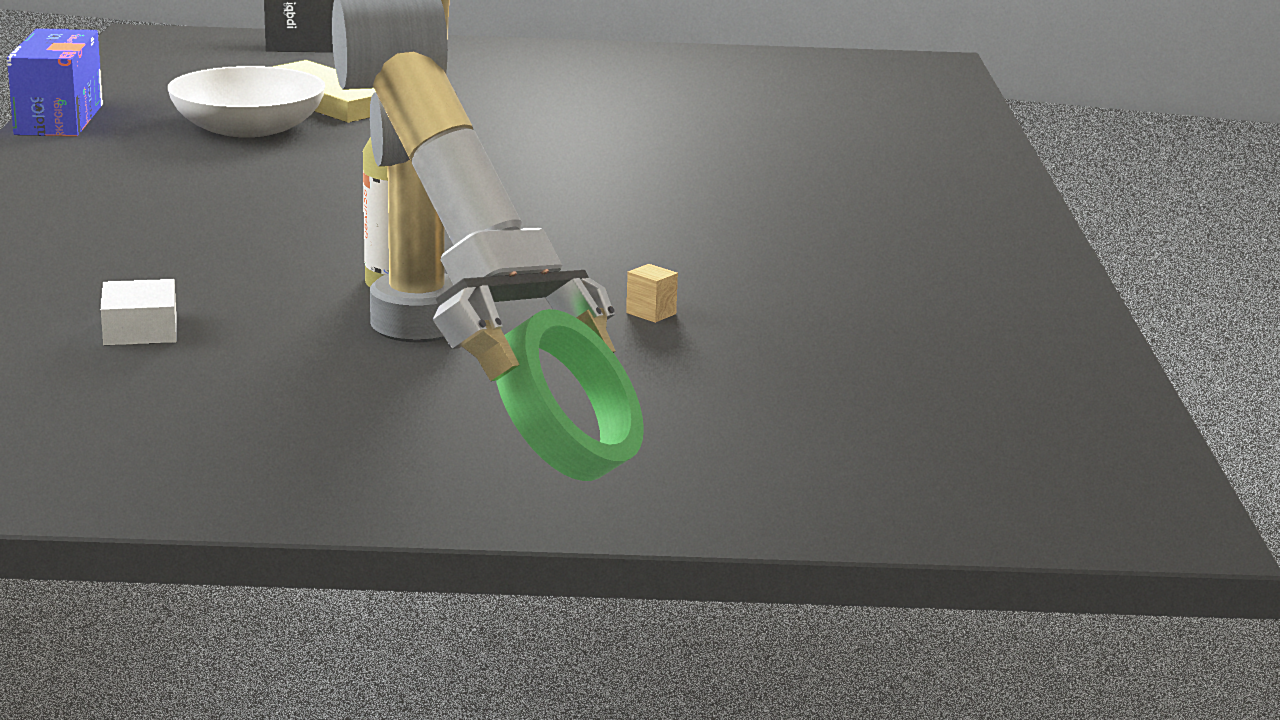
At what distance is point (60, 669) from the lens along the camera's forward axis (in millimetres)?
2549

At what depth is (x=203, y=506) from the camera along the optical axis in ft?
4.239

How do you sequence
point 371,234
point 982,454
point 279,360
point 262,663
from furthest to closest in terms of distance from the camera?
point 262,663 → point 371,234 → point 279,360 → point 982,454

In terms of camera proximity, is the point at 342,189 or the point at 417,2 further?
the point at 342,189

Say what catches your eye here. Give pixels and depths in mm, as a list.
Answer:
- box [55,82]: 1995 mm
- bowl [246,93]: 2111 mm

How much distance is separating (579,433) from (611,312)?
4.75 inches

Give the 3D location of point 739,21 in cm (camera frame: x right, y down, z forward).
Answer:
(25.3, -85.9, 527.9)

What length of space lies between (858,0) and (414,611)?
9.484ft

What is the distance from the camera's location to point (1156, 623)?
2.746 metres

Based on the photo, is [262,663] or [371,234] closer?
[371,234]

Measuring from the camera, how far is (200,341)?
1.542 meters

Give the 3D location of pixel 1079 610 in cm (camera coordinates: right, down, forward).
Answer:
(26.6, 15.2, 126.1)

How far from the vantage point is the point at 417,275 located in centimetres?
154.6

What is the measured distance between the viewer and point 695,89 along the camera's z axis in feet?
7.400

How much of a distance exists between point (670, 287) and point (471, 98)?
2.140 ft

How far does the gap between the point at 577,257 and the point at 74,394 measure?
0.464 m

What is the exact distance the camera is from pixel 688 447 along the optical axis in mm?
1397

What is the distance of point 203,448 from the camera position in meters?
1.370
